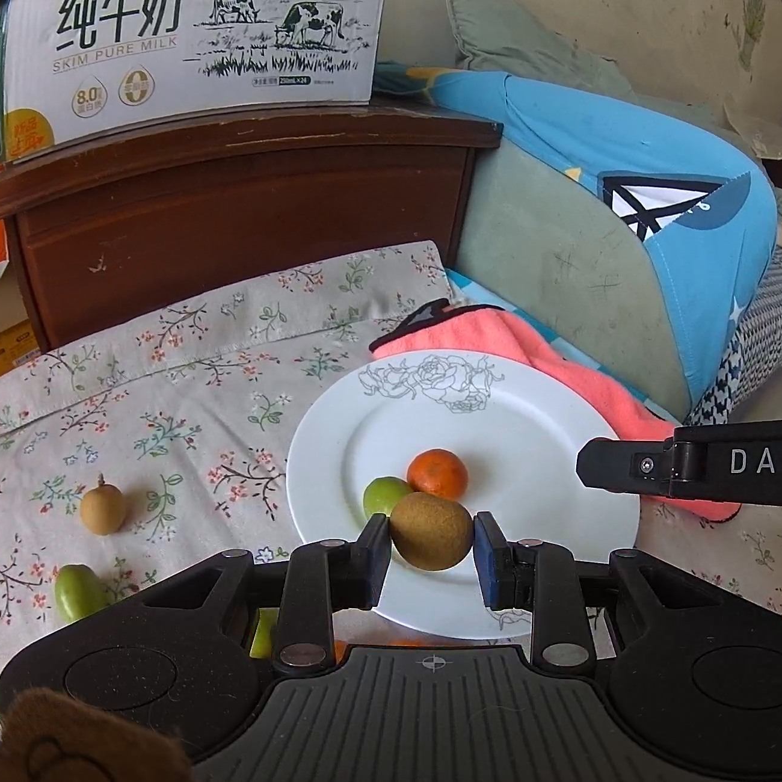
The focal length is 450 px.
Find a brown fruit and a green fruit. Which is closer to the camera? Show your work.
Brown fruit: at (433, 530), depth ≈ 13.9 cm
Green fruit: at (382, 492), depth ≈ 21.3 cm
Compare the depths: 13.9 < 21.3
Closer to the camera: brown fruit
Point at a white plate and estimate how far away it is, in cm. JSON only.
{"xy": [517, 427], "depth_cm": 28.9}
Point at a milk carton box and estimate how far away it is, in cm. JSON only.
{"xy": [309, 47], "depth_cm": 28.6}
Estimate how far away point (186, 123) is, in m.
0.24
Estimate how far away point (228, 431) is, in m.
0.26
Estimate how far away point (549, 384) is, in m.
0.31
